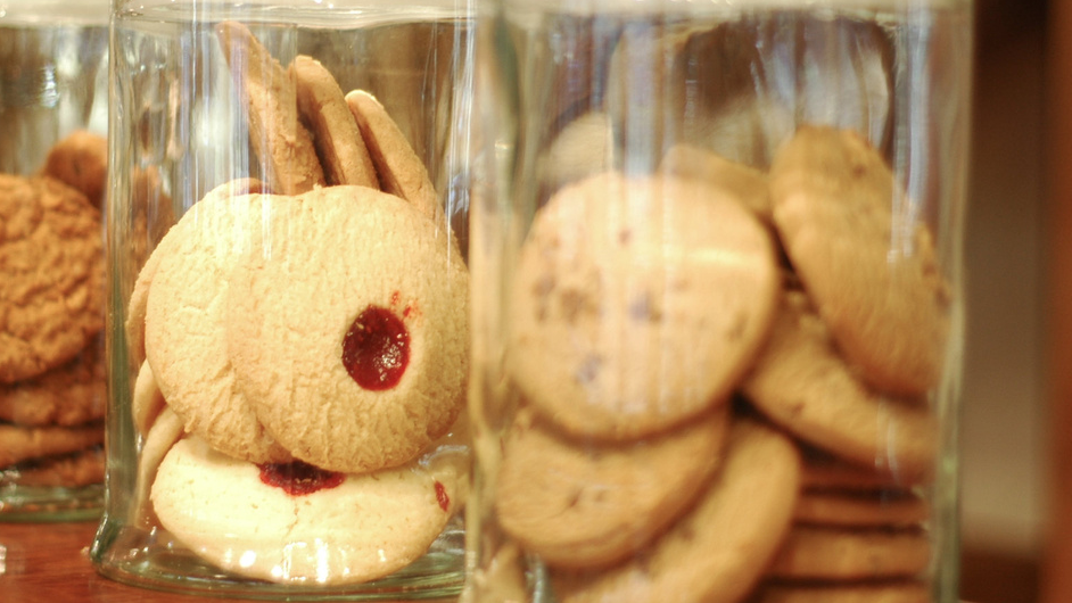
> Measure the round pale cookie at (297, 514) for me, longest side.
0.075 m
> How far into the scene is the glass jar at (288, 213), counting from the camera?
0.675 m
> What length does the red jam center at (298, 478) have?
0.021 m
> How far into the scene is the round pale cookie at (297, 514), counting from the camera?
0.677 m
